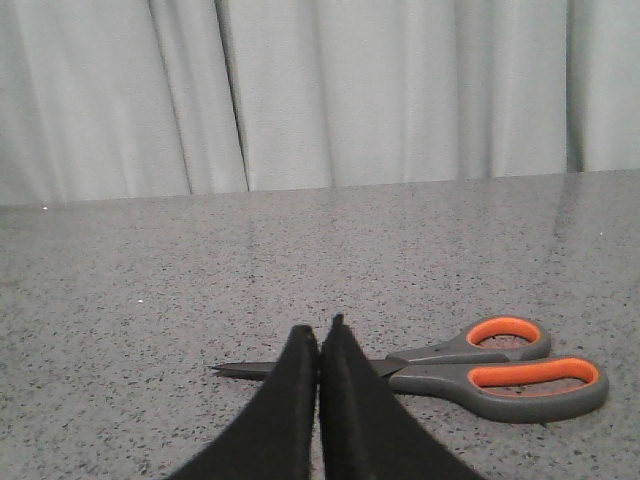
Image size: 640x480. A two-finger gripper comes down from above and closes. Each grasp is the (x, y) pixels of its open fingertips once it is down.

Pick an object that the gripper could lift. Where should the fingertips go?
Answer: [[449, 333], [596, 425]]

